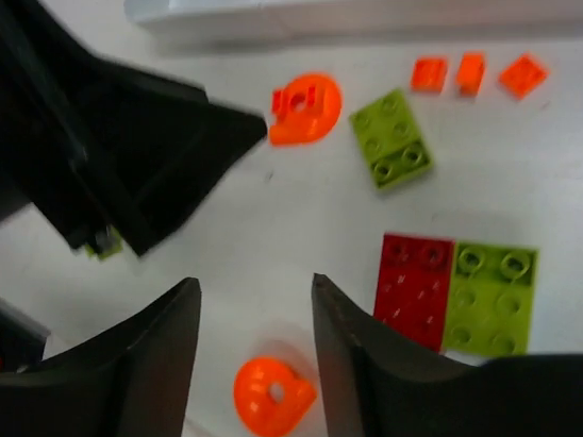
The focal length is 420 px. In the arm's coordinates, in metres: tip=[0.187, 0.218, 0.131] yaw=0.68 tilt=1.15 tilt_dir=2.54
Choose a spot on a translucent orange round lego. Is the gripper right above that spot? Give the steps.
Translucent orange round lego: pixel (273, 398)
Going straight down, the gripper lands at: (366, 294)
Error right in the picture ~ -0.058 m
Error up in the picture ~ -0.060 m
Picture right, in the arm's axes = (cos(yaw), sin(yaw)) = (cos(0.68), sin(0.68)) = (0.778, 0.629)
Picture up, in the arm's axes = (-sin(yaw), cos(yaw)) = (-0.629, 0.778)
Move = error right * picture right + error up * picture up = -0.058 * (0.778, 0.629) + (-0.060) * (-0.629, 0.778) = (-0.007, -0.083) m
Goal = tip + move = (0.187, 0.218) + (-0.007, -0.083) = (0.180, 0.135) m
Length of the move = sqrt((-0.007)**2 + (-0.083)**2) = 0.083 m
Lined up (within 0.02 m)? 0.083 >= 0.02, so no
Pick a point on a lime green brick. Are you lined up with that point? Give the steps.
Lime green brick: pixel (397, 155)
Going straight down, the gripper lands at: (366, 294)
Error right in the picture ~ 0.030 m
Error up in the picture ~ 0.070 m
Picture right, in the arm's axes = (cos(yaw), sin(yaw)) = (cos(0.68), sin(0.68)) = (0.778, 0.629)
Picture up, in the arm's axes = (-sin(yaw), cos(yaw)) = (-0.629, 0.778)
Move = error right * picture right + error up * picture up = 0.030 * (0.778, 0.629) + 0.070 * (-0.629, 0.778) = (-0.021, 0.073) m
Goal = tip + move = (0.187, 0.218) + (-0.021, 0.073) = (0.166, 0.291) m
Length of the move = sqrt((-0.021)**2 + 0.073**2) = 0.076 m
Lined up (within 0.02 m)? 0.076 >= 0.02, so no
